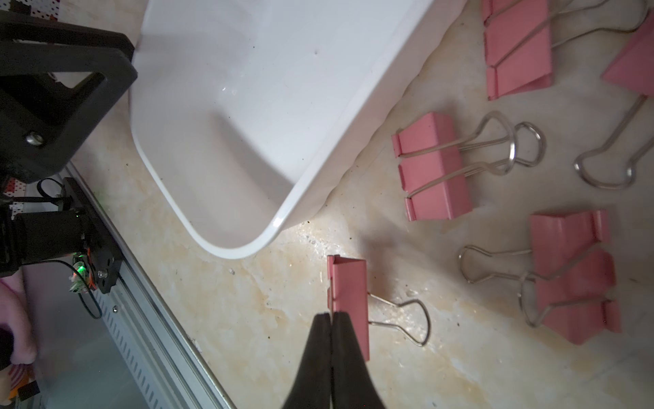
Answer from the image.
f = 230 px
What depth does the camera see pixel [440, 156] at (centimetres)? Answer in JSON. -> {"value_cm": 11.2}
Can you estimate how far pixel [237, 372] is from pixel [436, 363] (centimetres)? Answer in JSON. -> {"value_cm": 18.4}
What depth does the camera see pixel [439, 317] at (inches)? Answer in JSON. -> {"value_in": 5.5}
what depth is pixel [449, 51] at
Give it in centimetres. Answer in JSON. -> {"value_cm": 13.0}
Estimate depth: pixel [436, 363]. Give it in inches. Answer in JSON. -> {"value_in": 5.6}
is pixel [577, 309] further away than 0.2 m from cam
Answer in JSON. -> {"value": false}
